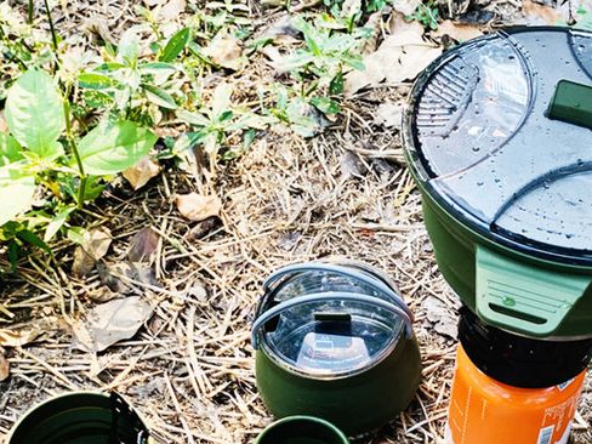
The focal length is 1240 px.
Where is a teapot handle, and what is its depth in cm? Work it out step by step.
Position in the image: (331, 297)
Endpoints: (256, 317), (405, 305)
Size in the image = √((405 - 256)² + (317 - 305)²) = 149 px
Actual size ≈ 11.8 cm
Distance = focal length · actual size / size in the image = 1240 · 11.8 / 149 = 98.2 cm
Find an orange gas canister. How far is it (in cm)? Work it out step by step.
Position in the image: (507, 427)
Endpoints: (448, 414), (567, 442)
Size in the image = √((567 - 448)² + (442 - 414)²) = 122 px
Actual size ≈ 9.5 cm
Distance = focal length · actual size / size in the image = 1240 · 9.5 / 122 = 96.6 cm
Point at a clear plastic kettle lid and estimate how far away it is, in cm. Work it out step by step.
Position in the image: (329, 318)
Endpoints: (254, 322), (410, 317)
Size in the image = √((410 - 254)² + (322 - 317)²) = 156 px
Actual size ≈ 12.7 cm
Distance = focal length · actual size / size in the image = 1240 · 12.7 / 156 = 100.9 cm
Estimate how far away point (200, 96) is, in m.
1.247
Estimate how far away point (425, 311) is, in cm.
112.2
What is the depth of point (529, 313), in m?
0.795
